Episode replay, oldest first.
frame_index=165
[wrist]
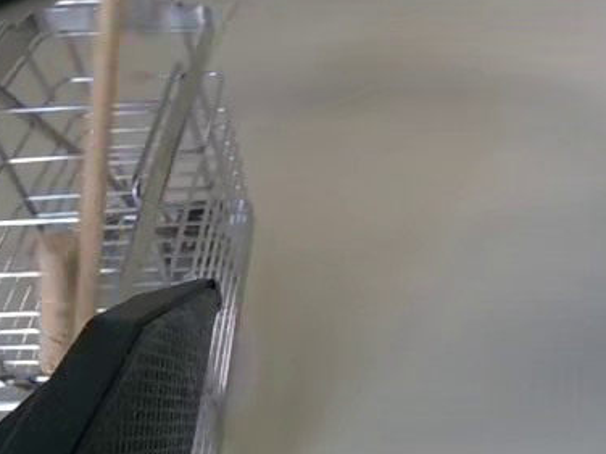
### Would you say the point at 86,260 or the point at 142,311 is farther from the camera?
the point at 86,260

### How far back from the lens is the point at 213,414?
approx. 0.290 meters

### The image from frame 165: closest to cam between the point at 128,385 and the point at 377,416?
the point at 128,385

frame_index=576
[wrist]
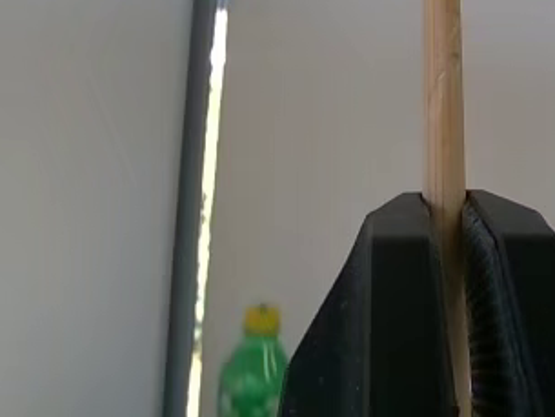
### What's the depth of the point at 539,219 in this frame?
approx. 0.079 meters

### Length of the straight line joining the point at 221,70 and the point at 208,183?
approx. 0.138 meters

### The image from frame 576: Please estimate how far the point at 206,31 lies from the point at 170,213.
approx. 0.214 meters

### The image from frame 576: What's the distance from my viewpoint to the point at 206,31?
approx. 0.840 meters

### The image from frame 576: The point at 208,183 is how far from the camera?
approx. 0.902 meters

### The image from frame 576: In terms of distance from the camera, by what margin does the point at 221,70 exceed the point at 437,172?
approx. 0.781 meters

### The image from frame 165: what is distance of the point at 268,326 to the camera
approx. 0.326 meters

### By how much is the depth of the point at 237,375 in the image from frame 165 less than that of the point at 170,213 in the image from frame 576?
0.549 meters

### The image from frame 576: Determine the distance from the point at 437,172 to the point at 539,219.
approx. 0.018 meters

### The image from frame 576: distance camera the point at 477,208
approx. 0.086 meters

